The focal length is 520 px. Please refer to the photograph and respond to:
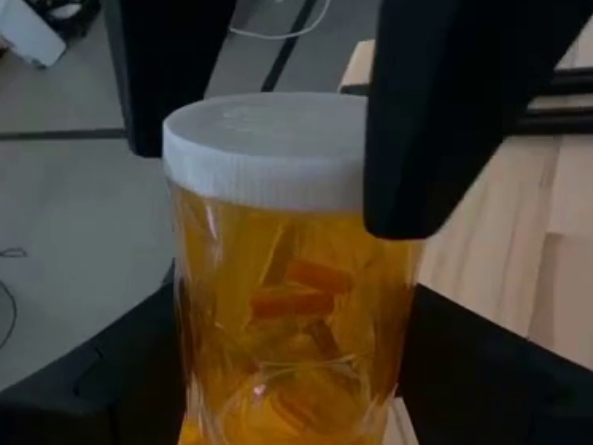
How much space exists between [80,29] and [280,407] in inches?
167.63

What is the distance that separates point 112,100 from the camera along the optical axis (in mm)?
2945

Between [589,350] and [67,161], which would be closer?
[589,350]

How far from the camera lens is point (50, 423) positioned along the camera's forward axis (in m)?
0.045

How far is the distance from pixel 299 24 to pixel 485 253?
2301 mm

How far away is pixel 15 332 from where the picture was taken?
213.3 cm

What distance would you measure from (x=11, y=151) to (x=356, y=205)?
3608mm

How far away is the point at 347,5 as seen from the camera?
2.471m

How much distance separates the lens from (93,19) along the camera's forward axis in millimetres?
3764

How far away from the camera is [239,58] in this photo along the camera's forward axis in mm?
2648

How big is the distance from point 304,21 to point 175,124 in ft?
8.801

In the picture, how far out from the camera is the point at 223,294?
7.8 cm

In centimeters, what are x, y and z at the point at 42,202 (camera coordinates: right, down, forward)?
(-136.6, -10.7, 264.1)

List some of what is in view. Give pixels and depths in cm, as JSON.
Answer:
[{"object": "orange medicine bottle", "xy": [288, 340], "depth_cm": 7.8}]

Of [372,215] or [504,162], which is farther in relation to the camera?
[504,162]

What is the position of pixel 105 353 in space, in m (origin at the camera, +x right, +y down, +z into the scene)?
(-0.027, 0.018, 0.069)

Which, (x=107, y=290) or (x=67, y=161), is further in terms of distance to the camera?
(x=67, y=161)

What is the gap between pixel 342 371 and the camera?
0.270 feet
